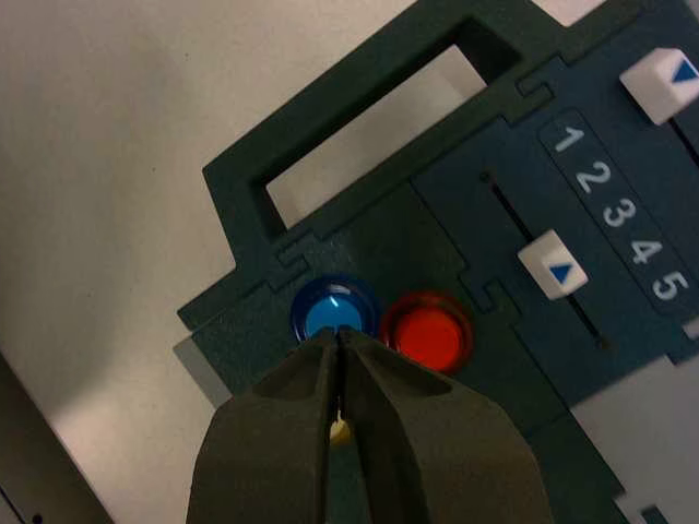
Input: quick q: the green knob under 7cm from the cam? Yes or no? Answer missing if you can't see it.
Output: missing
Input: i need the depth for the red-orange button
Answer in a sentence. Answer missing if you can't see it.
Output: The camera is separated from the red-orange button by 16.3cm.
